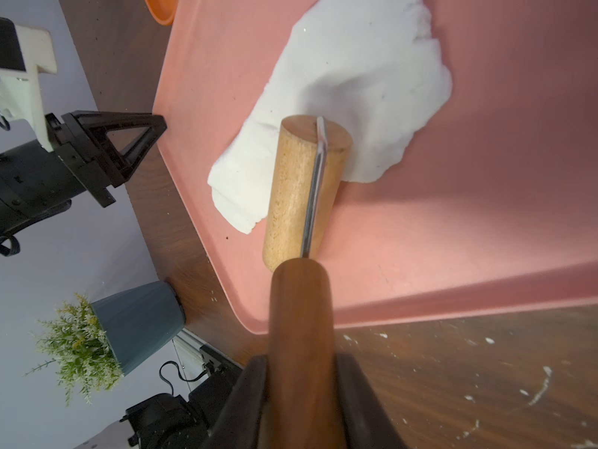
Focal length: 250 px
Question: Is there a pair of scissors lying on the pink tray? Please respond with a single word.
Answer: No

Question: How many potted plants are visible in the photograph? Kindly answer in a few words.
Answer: One potted plant

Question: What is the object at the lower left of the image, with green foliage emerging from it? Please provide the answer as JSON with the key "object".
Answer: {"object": "potted plant"}

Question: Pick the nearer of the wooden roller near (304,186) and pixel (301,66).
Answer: In the comparison between the wooden roller near (304,186) and pixel (301,66), the closer to the camera is the wooden roller near (304,186).

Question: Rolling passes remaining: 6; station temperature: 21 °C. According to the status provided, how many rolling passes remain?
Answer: There are 6 rolling passes remaining.

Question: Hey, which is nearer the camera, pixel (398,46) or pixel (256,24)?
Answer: Pixel (398,46) and pixel (256,24) differ in depth, and the closer of them is pixel (398,46).

